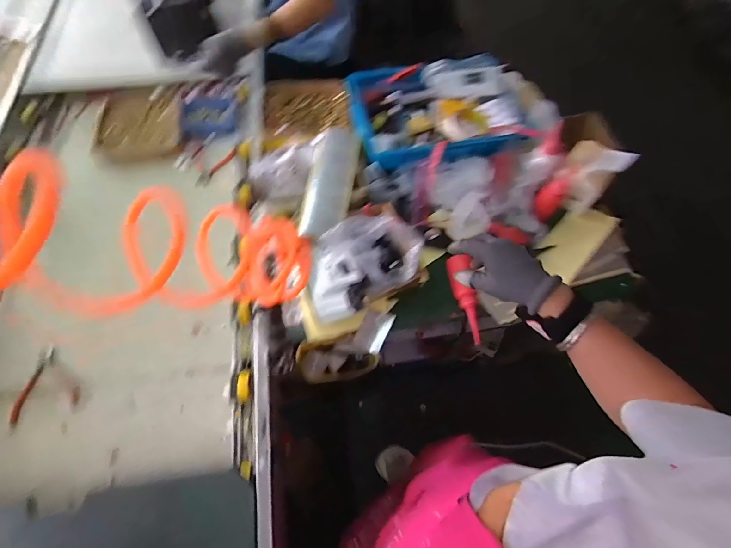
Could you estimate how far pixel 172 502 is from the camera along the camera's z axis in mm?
546

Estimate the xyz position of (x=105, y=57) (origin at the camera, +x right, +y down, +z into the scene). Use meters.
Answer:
(-0.726, -0.607, 0.999)

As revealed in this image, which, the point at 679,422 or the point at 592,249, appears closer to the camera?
the point at 679,422

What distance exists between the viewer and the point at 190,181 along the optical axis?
90.6 cm

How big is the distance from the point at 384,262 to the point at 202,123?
62.8 centimetres

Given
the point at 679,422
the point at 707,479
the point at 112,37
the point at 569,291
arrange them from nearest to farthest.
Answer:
the point at 707,479 < the point at 679,422 < the point at 569,291 < the point at 112,37

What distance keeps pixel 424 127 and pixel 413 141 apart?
0.037 meters

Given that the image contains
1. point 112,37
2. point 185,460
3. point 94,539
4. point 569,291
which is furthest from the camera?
point 112,37

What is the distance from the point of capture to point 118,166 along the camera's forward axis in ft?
2.929

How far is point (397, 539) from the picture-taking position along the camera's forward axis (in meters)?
0.456

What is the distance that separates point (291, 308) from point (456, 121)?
52.8 centimetres

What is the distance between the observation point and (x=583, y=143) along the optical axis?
0.823 m

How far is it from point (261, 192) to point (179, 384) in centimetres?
40.9

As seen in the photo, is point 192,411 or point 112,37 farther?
point 112,37

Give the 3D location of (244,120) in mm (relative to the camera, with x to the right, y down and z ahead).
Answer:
(-312, -399, 928)

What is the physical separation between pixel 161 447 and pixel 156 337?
20.2 cm

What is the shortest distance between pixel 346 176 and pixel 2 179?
2.597ft

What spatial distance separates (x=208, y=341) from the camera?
29.76 inches

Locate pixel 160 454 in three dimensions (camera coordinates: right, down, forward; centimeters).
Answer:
(-37.5, 32.8, 67.5)

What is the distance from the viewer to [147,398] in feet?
2.286

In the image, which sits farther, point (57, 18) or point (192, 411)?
point (57, 18)

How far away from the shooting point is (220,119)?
0.996 metres

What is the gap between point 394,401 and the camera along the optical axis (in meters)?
1.370
